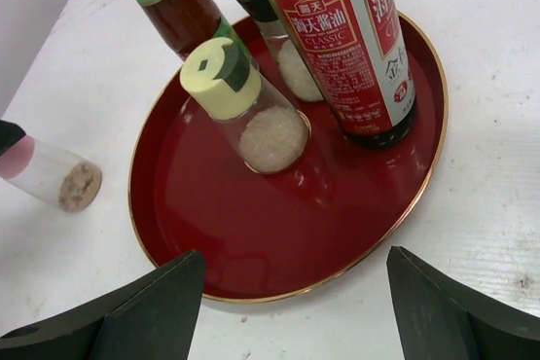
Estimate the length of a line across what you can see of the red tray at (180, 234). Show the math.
True span ≈ 28.1 cm
Opposite edges: (130, 208), (440, 134)
Span in pixels = √((440 − 130)² + (208 − 134)²) = 319 px
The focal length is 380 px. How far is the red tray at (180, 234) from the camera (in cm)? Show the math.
Distance from the camera = focal length × true span / span in pixels = 380 × 28.1 / 319 = 33.5 cm
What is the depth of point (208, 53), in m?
0.263
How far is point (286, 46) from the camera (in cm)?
29.5
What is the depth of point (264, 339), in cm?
28.7
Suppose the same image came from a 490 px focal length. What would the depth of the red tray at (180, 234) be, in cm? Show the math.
Distance from the camera = focal length × true span / span in pixels = 490 × 28.1 / 319 = 43.2 cm
